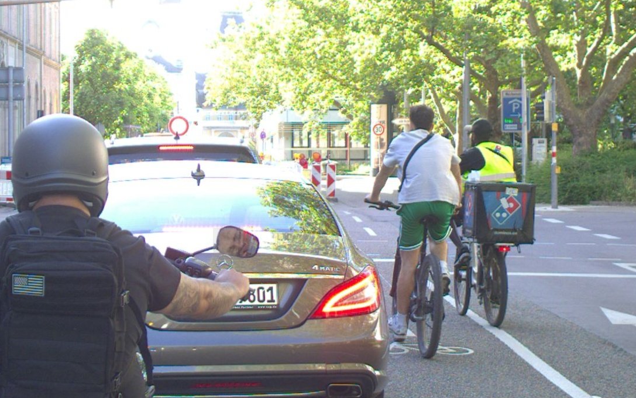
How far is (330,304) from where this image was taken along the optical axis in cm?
958

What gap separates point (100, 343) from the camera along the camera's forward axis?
488cm

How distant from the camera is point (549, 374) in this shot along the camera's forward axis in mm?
13719

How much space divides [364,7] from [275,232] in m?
66.6

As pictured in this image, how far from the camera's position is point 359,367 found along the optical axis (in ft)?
31.5

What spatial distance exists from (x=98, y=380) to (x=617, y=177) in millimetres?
50820

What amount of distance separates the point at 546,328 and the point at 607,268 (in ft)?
30.9

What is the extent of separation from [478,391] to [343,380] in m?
3.29

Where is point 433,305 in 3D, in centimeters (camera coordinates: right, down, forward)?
(84, 78, 1472)

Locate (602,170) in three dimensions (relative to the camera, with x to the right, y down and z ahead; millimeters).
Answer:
(7888, -781, 55800)

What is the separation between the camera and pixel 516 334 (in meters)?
16.6

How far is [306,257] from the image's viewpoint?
978cm

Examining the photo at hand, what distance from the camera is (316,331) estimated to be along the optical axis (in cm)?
946

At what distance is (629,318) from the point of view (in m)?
18.6

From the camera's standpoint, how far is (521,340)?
52.5ft

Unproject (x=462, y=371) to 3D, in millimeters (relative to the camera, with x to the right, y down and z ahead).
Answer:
(990, 1176, 13788)

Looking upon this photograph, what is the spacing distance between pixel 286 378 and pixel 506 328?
312 inches
